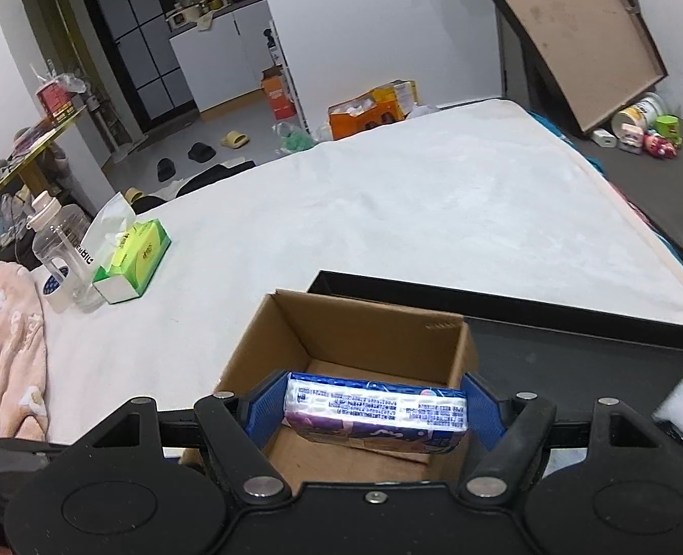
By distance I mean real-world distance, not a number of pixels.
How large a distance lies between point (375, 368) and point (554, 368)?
6.23 inches

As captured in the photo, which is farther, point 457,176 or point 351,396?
point 457,176

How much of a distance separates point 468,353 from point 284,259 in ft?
1.050

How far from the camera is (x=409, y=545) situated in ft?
0.140

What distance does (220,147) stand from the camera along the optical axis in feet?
6.723

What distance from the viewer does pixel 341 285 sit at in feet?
1.309

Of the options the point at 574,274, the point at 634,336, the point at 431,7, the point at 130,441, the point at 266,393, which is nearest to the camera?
the point at 130,441

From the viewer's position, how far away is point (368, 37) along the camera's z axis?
1.307 m

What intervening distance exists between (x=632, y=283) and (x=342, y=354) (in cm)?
30.7

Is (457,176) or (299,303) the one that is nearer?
(299,303)

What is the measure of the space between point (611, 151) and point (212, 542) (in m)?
0.740

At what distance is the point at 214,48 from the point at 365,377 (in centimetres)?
267.3

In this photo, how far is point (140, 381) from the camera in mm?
419

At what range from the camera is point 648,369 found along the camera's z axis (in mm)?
247

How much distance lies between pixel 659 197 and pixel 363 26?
4.234ft

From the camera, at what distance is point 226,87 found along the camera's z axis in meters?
2.420

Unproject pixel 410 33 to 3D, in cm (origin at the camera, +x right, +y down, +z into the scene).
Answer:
(25.9, -100.2, 130.5)

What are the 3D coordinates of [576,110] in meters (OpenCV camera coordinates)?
(0.411, -0.304, 0.536)

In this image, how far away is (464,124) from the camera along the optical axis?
0.609m

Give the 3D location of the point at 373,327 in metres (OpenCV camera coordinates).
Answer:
(0.023, 0.037, 0.275)

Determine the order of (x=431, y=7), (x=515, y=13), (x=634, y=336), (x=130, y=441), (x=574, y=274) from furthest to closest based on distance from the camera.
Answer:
1. (x=431, y=7)
2. (x=515, y=13)
3. (x=574, y=274)
4. (x=634, y=336)
5. (x=130, y=441)

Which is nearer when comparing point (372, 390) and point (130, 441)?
point (130, 441)

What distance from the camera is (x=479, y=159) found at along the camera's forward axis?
20.81 inches
